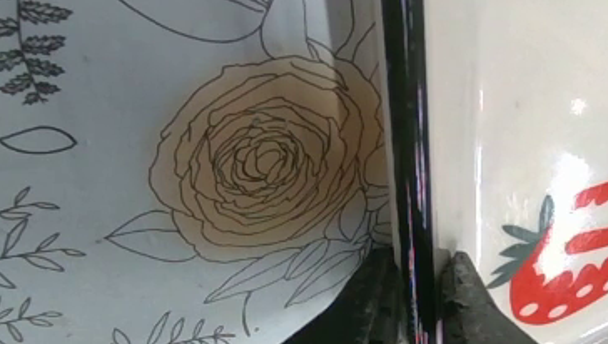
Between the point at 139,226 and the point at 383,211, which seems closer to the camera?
the point at 139,226

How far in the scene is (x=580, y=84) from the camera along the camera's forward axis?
13.9 centimetres

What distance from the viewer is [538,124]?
0.140m

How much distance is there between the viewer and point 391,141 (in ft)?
0.398

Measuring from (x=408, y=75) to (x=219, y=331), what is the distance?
64 millimetres

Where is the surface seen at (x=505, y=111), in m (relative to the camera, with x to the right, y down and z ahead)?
(0.039, -0.012, 0.135)

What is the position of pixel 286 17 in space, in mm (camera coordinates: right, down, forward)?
(-2, -23, 110)

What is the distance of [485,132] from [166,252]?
6.2 centimetres

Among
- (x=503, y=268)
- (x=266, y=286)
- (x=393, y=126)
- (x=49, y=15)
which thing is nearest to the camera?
(x=49, y=15)

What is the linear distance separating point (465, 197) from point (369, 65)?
0.130 ft

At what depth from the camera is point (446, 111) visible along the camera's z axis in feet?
0.424

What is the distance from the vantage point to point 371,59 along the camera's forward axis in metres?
0.120

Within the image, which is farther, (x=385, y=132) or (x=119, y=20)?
(x=385, y=132)

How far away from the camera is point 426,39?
119mm

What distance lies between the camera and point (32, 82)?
0.102 m

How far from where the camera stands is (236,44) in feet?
0.360

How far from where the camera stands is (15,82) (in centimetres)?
10.1

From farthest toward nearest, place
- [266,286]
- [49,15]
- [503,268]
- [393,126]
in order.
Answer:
[503,268] > [266,286] > [393,126] > [49,15]

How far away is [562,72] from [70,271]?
95 millimetres

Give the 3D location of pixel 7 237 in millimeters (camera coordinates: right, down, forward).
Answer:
(-43, 10, 114)

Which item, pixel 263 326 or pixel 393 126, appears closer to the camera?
pixel 393 126

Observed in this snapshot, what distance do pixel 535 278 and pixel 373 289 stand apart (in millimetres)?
71

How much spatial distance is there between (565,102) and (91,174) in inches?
3.53
